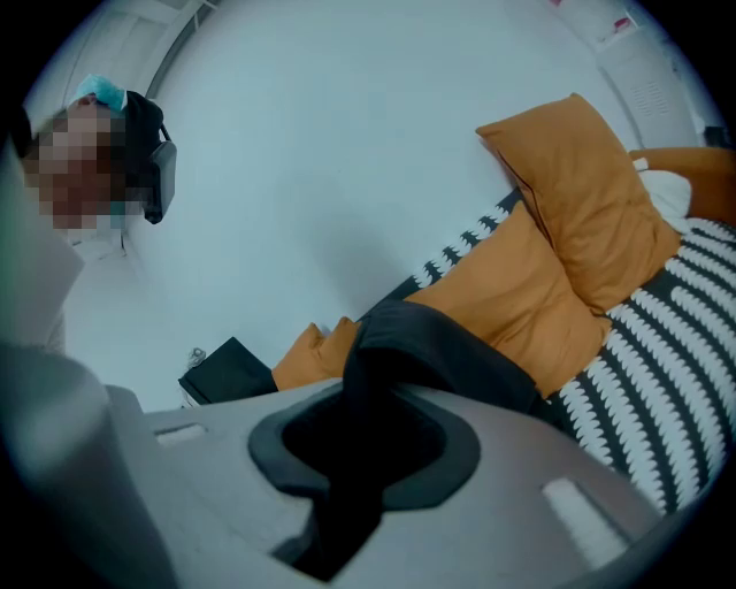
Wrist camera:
Between the plain pale wall @ x=346, y=151 and the point at x=313, y=280, what's closest to the camera?
Between the plain pale wall @ x=346, y=151 and the point at x=313, y=280, the one more in the foreground is the plain pale wall @ x=346, y=151.

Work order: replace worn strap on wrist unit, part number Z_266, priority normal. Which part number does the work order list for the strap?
The part number listed is Z_266.

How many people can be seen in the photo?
One person can be seen.

What's the depth to the point at x=265, y=217? (in inches)
The distance between the camera and the point at x=265, y=217 comes out to 22.0 inches.

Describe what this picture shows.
A fisheye view past a grey gripper shows orange cushions on black and white patterned fabric, a large pale surface, and a person with a blurred face at the upper left.

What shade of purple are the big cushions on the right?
They're orange, not purple.

